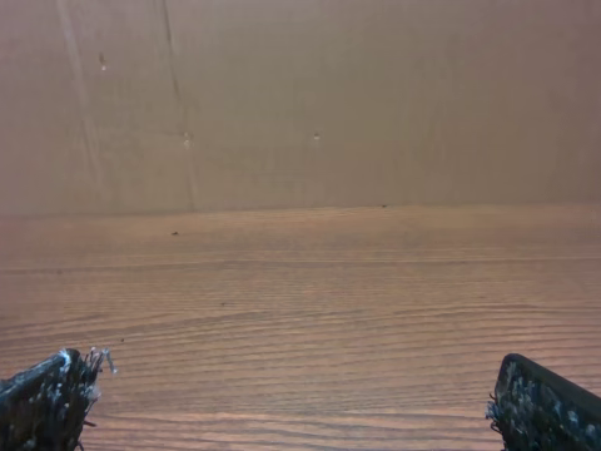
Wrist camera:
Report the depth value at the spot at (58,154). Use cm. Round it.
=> 61 cm
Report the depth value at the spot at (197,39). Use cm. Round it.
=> 54 cm
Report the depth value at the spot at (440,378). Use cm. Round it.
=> 32 cm
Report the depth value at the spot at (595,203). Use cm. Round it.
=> 61 cm
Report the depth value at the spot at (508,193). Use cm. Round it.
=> 63 cm
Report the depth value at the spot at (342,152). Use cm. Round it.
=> 60 cm
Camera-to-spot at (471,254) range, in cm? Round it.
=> 49 cm
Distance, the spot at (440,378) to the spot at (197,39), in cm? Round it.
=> 50 cm
